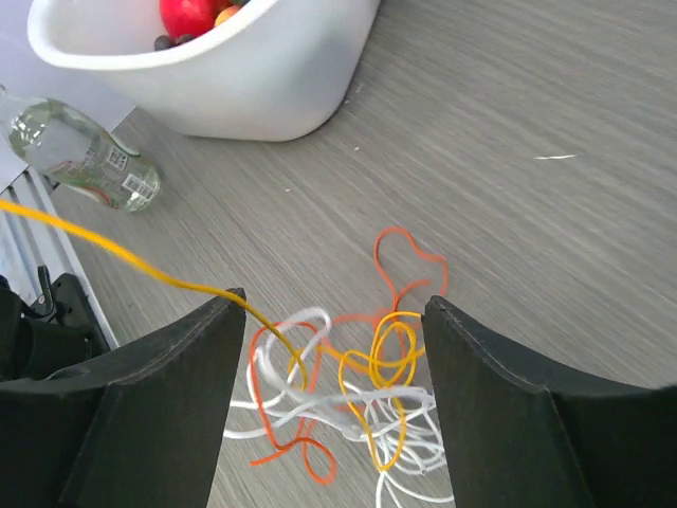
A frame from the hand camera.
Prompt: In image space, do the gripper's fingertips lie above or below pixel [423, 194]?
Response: below

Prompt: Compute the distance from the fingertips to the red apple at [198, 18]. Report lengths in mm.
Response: 404

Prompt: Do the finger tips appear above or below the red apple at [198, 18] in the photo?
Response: below

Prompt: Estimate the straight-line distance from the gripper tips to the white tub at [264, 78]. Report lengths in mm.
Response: 217

